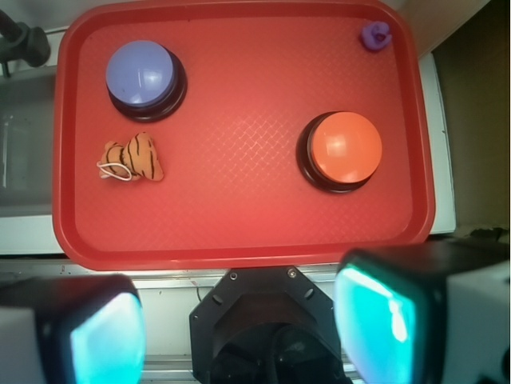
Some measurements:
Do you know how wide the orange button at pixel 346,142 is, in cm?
7.1 cm

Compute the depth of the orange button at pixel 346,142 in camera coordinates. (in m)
0.260 m

